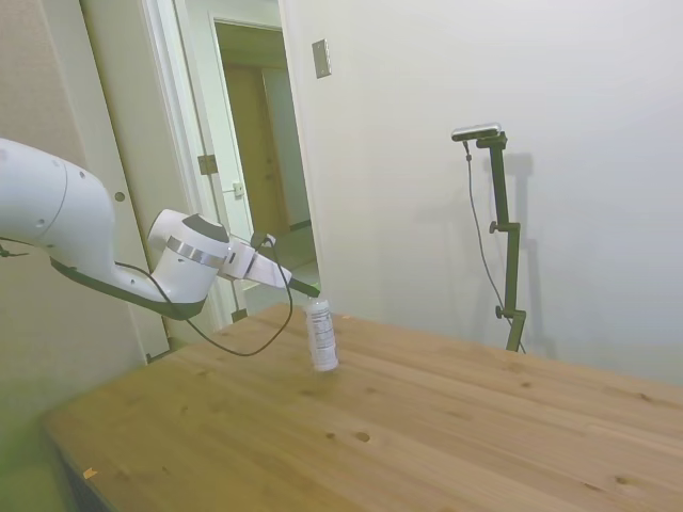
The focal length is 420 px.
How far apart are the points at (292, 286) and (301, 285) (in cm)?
2.0
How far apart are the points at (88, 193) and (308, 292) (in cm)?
47.6
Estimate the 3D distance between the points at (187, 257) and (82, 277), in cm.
16.2
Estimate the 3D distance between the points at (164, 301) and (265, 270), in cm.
18.1
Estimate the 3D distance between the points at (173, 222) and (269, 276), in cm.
19.2
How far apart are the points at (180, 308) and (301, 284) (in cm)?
26.4
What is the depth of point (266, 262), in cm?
77.7
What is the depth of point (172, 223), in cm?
73.5
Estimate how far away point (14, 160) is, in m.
0.445
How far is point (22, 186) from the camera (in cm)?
44.8
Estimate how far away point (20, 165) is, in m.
0.449
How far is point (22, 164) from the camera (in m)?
0.451
